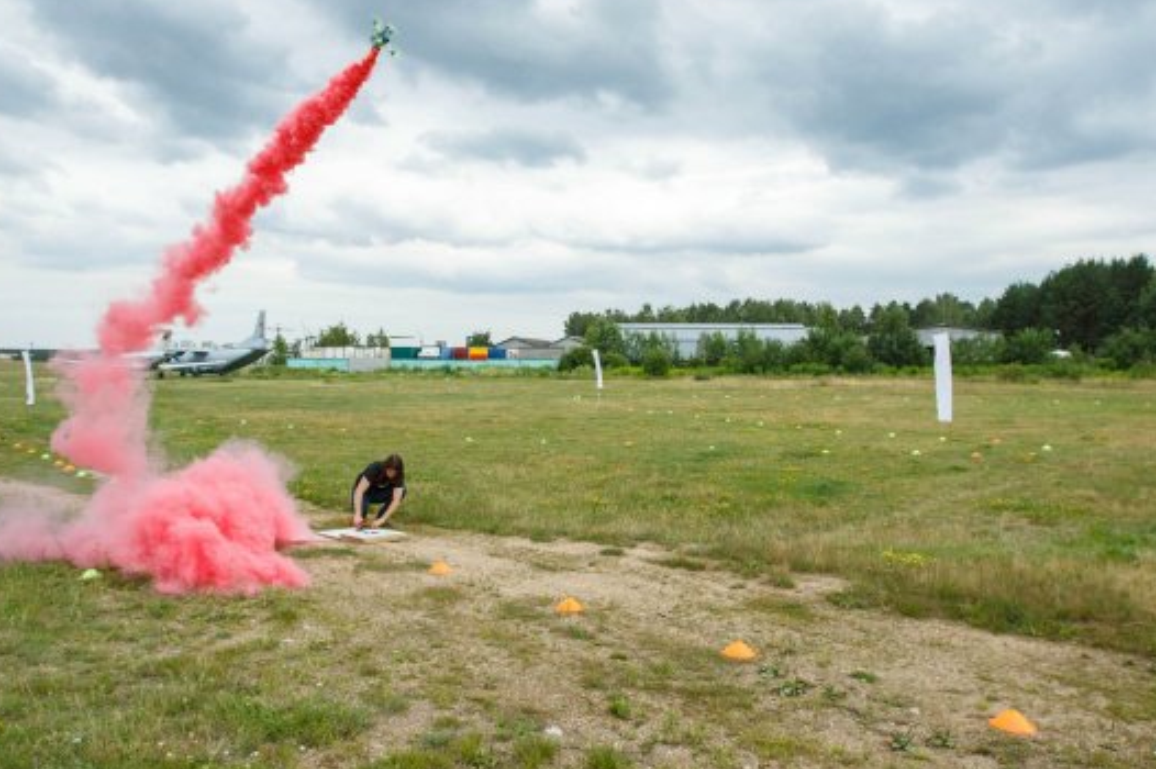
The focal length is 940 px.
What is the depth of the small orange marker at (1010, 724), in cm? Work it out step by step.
Opposite edges: (990, 718), (1036, 733)
True span parallel to the image plane ≈ 34.2 cm
Apparent span = √((1036 − 990)² + (733 − 718)²) = 48 px
Distance = focal length × true span ÷ apparent span = 940 × 34.2 ÷ 48 = 669.8 cm
